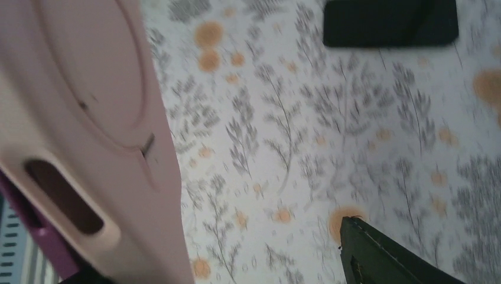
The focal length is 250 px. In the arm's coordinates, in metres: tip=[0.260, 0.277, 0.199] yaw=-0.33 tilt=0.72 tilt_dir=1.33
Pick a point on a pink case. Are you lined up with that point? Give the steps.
Pink case: pixel (82, 112)
Where the gripper would land if lowered straight down: (273, 222)
Gap right in the image ≈ -0.032 m
Gap up in the image ≈ 0.028 m
Image right, in the arm's axes = (cos(yaw), sin(yaw)) = (cos(-0.33), sin(-0.33)) = (0.946, -0.324)
Image up, in the arm's axes = (-sin(yaw), cos(yaw)) = (0.324, 0.946)
Move = gap right × image right + gap up × image up = -0.032 × (0.946, -0.324) + 0.028 × (0.324, 0.946) = (-0.021, 0.037) m
Goal = tip + move = (0.260, 0.277) + (-0.021, 0.037) = (0.239, 0.314) m
Distance to move = √((-0.021)² + 0.037²) = 0.043 m
Lined up (within 0.02 m)? 0.043 ≥ 0.02, so no
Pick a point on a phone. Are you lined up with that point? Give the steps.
Phone: pixel (364, 23)
Where the gripper would land if lowered straight down: (273, 222)
Gap right in the image ≈ 0.116 m
Gap up in the image ≈ 0.229 m
Image right, in the arm's axes = (cos(yaw), sin(yaw)) = (cos(-0.33), sin(-0.33)) = (0.946, -0.324)
Image up, in the arm's axes = (-sin(yaw), cos(yaw)) = (0.324, 0.946)
Move = gap right × image right + gap up × image up = 0.116 × (0.946, -0.324) + 0.229 × (0.324, 0.946) = (0.184, 0.179) m
Goal = tip + move = (0.260, 0.277) + (0.184, 0.179) = (0.444, 0.456) m
Distance to move = √(0.184² + 0.179²) = 0.257 m
Lined up (within 0.02 m)? 0.257 ≥ 0.02, so no
